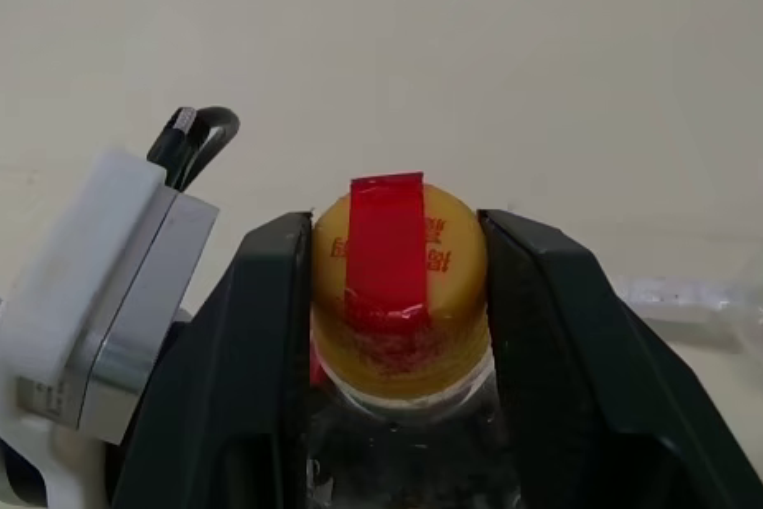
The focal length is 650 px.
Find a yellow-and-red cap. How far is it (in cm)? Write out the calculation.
Position in the image: (397, 285)
Endpoints: (394, 176), (403, 400)
Size in the image = √((403 - 394)² + (400 - 176)²) = 224 px
Actual size ≈ 3.4 cm
Distance from the camera = focal length · actual size / size in the image = 650 · 3.4 / 224 = 9.9 cm
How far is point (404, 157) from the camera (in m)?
0.390
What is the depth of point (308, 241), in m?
0.089
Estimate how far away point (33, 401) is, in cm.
11.2
